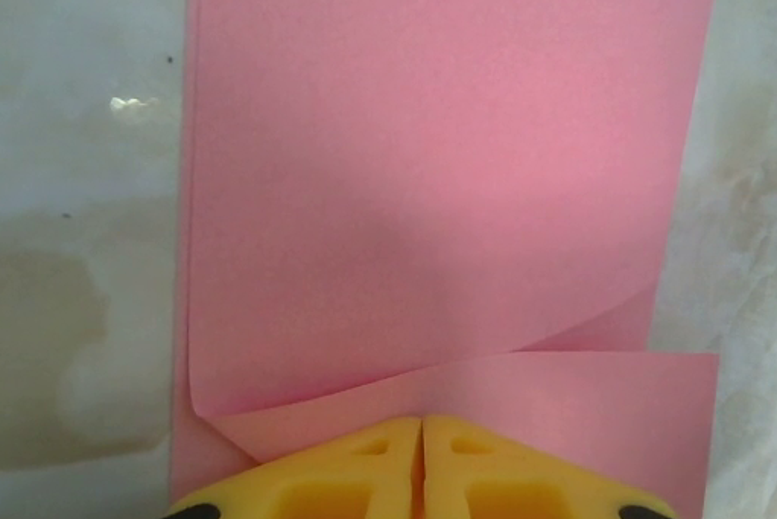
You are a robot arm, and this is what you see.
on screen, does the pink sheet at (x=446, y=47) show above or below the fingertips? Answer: above
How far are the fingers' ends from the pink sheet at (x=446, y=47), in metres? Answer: 0.06 m
